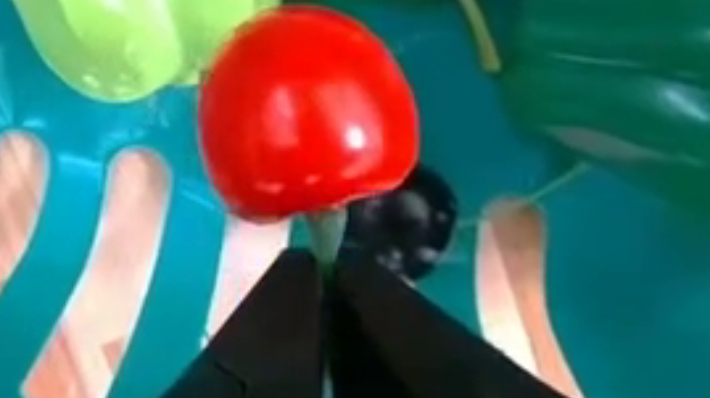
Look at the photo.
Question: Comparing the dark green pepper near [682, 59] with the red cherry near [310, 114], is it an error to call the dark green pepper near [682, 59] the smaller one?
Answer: Yes

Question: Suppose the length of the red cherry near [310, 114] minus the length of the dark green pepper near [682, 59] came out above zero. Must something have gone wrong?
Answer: Yes

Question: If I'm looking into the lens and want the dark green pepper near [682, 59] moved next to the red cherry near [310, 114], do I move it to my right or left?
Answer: Right

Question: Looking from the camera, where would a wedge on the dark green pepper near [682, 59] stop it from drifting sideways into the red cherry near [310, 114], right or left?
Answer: Left

